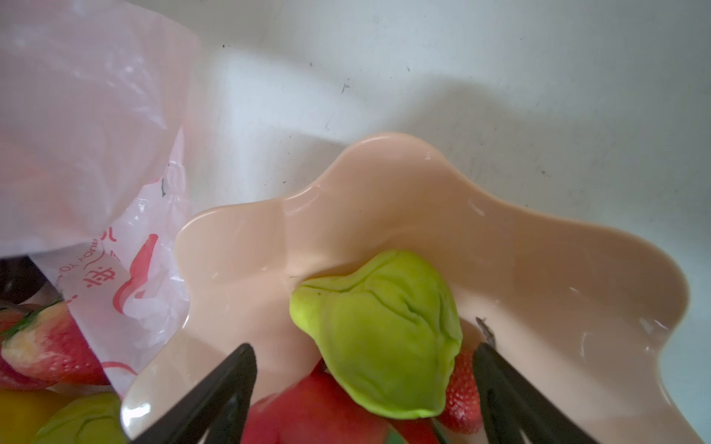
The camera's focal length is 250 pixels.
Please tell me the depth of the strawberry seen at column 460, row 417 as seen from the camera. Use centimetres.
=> It's about 12.3 centimeters away.
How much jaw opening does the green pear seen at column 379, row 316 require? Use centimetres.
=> The green pear seen at column 379, row 316: about 5.8 centimeters.
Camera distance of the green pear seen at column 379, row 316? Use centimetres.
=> 9.8 centimeters, roughly.
